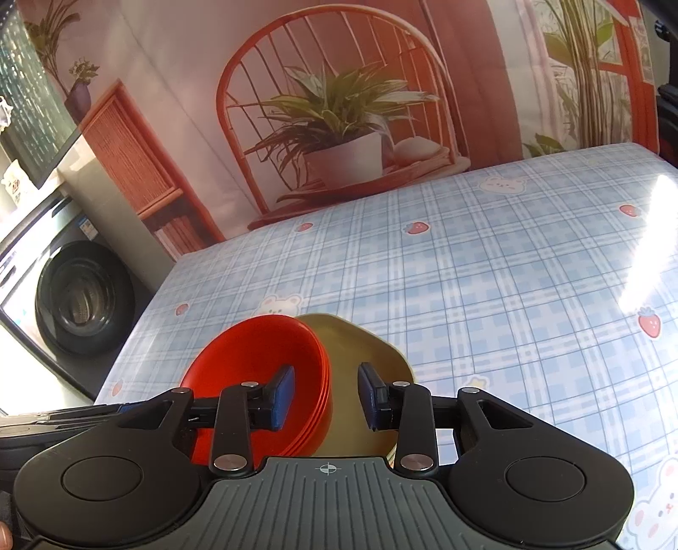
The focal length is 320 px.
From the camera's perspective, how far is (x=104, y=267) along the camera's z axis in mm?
1130

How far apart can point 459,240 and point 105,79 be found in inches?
27.91

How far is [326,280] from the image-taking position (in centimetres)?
35.5

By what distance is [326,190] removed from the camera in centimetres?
58.6

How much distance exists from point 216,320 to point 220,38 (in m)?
0.47

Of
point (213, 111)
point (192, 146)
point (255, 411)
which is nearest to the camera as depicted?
point (255, 411)

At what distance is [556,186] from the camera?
298mm

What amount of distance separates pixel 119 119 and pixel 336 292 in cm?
58.9

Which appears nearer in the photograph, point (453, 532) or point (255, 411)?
point (453, 532)

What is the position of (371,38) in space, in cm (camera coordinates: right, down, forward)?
(7.2, -40.1, 36.9)

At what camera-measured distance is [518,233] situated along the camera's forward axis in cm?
27.8

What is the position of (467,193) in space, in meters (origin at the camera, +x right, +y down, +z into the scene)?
(0.183, -0.131, 0.364)

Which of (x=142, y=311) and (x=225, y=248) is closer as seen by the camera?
(x=225, y=248)

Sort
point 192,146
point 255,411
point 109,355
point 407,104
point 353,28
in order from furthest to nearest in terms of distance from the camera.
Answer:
point 109,355 > point 192,146 > point 407,104 > point 353,28 > point 255,411

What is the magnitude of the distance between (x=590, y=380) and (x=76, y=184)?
5.393ft

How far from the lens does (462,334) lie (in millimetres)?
235

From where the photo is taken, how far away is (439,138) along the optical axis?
0.49m

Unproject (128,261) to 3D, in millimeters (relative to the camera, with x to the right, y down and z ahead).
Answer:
(-948, -165, 1311)

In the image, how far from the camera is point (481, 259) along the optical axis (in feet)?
0.92

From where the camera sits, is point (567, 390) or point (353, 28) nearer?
point (567, 390)

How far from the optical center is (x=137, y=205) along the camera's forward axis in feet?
2.10

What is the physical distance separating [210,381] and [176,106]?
54.2cm

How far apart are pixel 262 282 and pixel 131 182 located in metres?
0.47
